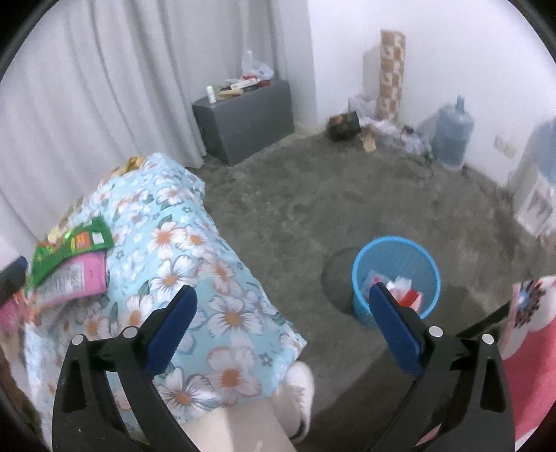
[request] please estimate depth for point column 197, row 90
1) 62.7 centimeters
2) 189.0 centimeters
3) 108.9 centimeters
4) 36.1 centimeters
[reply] 3)
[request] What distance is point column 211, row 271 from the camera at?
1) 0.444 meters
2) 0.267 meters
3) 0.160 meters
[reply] 2)
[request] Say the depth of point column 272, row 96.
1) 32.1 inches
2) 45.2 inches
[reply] 2)
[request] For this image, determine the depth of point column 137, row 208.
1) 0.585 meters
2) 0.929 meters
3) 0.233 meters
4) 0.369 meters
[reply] 4)
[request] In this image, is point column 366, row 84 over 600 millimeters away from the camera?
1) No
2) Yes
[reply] 2)
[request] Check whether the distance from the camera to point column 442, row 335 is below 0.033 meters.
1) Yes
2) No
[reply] 2)
